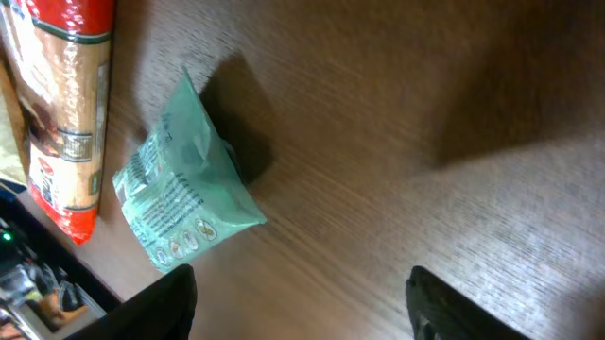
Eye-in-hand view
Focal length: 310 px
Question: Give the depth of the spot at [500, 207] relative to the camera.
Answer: ~103 mm

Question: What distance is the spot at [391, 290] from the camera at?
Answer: ~144 mm

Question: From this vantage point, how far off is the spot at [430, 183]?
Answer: ~113 mm

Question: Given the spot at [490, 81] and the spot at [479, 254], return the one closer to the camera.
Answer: The spot at [490, 81]

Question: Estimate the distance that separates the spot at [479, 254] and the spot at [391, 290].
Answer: ~46 mm

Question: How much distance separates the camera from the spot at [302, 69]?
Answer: ~121 mm

